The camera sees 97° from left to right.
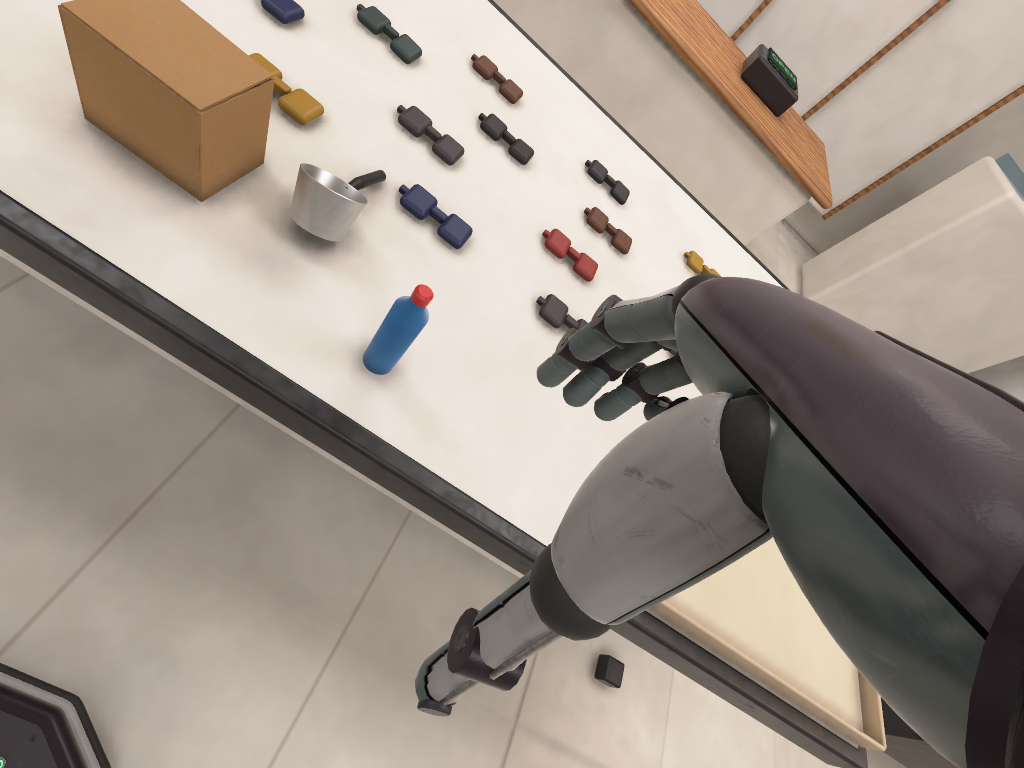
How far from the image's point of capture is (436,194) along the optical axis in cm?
97.4

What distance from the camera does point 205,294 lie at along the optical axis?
0.649 metres

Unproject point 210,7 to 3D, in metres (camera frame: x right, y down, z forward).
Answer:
(-0.565, -0.706, 0.857)

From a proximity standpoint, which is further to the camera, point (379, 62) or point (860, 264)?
point (860, 264)

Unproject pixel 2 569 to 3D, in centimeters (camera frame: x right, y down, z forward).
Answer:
(-108.1, 39.3, 97.0)

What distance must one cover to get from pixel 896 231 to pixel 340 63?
4.172 meters

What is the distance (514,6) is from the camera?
259.5cm

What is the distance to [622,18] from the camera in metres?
2.461

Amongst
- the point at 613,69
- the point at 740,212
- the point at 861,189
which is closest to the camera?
the point at 613,69

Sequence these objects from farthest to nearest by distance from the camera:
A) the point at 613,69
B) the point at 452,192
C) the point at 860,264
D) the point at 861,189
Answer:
the point at 861,189 > the point at 860,264 > the point at 613,69 > the point at 452,192

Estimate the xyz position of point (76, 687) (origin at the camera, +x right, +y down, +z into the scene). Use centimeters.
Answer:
(-91.3, 63.6, 95.8)

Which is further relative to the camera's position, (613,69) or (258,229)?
(613,69)

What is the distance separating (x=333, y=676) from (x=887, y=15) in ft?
16.165

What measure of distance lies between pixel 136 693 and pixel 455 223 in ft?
4.033

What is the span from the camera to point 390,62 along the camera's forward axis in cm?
106.9

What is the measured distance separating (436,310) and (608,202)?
2.476ft

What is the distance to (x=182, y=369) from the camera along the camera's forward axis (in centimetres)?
129.2

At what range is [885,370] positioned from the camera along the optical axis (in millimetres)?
66

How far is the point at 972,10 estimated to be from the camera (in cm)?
301.4

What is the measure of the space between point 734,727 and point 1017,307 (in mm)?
3719

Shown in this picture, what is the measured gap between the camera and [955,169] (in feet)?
12.422

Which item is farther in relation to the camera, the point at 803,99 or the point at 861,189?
the point at 861,189

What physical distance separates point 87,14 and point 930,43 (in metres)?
4.738
